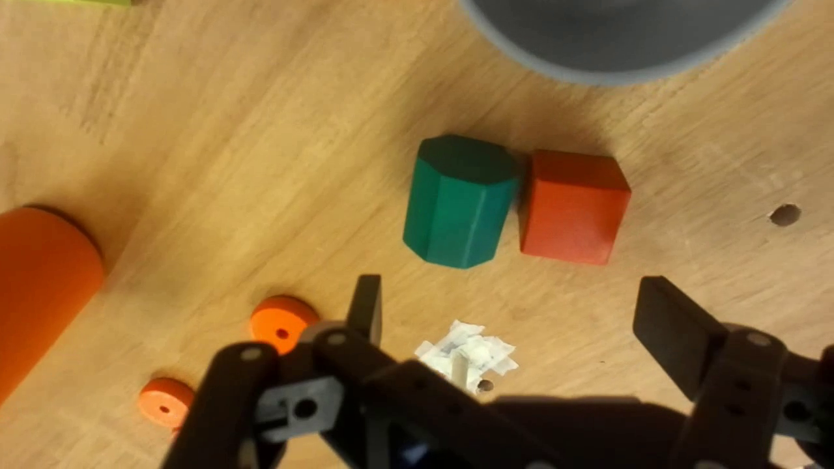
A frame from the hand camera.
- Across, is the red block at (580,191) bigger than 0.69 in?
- Yes
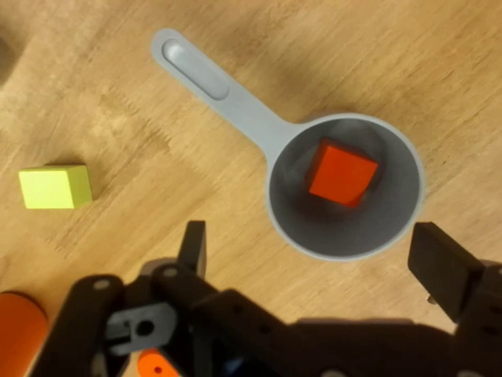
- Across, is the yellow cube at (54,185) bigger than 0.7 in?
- Yes
